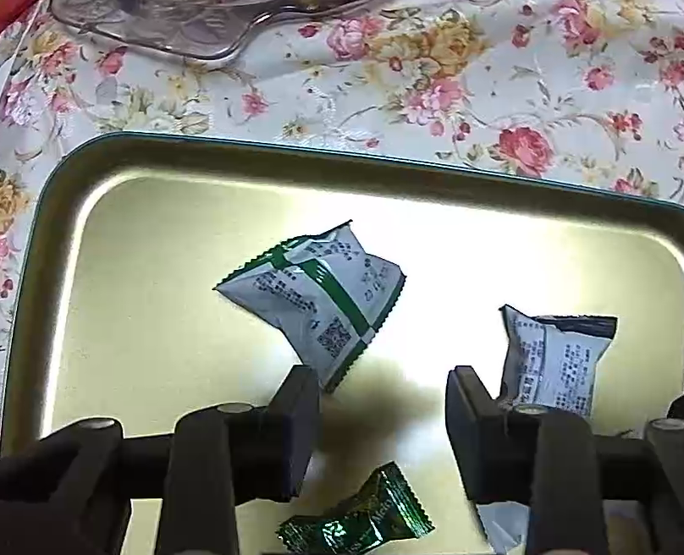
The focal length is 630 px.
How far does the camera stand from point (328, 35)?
0.259 metres

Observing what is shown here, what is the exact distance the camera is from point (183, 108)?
0.279 m

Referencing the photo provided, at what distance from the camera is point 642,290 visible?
0.854ft

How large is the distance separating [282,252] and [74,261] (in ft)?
0.332

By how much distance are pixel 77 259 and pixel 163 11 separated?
4.66 inches

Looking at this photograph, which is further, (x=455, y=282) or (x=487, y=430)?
(x=455, y=282)

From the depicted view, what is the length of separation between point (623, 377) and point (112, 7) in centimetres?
28.6

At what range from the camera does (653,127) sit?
0.271 m

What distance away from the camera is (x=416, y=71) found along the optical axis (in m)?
0.271

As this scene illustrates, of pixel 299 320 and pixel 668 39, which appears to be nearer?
pixel 299 320

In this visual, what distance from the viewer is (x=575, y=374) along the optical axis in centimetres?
24.0

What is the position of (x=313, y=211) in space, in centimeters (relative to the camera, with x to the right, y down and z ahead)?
(-1.2, -2.8, 27.1)

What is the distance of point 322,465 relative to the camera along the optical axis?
25.9 cm

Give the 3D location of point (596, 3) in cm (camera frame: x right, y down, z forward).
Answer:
(11.6, -12.5, 25.4)

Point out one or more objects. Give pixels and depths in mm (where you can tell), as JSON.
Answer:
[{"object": "small green candy", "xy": [356, 519], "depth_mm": 248}, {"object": "gold tin tray", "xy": [56, 274], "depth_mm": 265}, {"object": "glass dish", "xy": [175, 19]}]

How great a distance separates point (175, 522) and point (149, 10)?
0.248 metres

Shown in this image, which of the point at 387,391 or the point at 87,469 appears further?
the point at 387,391

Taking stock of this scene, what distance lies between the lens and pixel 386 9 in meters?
0.268
